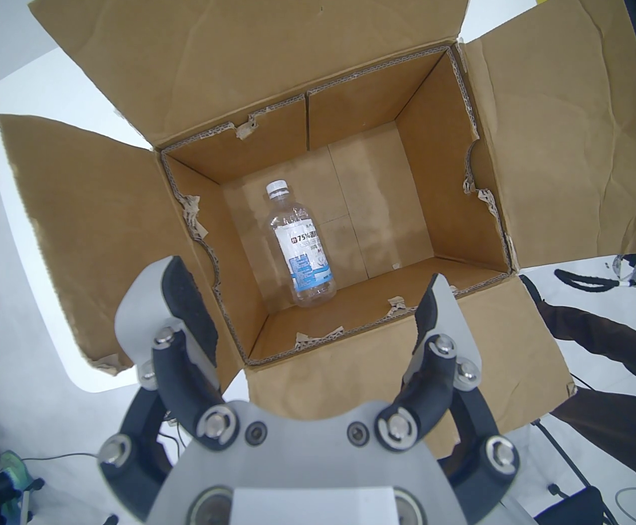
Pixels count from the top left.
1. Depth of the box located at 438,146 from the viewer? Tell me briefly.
Approximately 11.4in.
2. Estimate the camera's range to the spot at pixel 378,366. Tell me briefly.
Approximately 9.1in.
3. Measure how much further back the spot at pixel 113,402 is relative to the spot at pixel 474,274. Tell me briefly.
by 29.4in
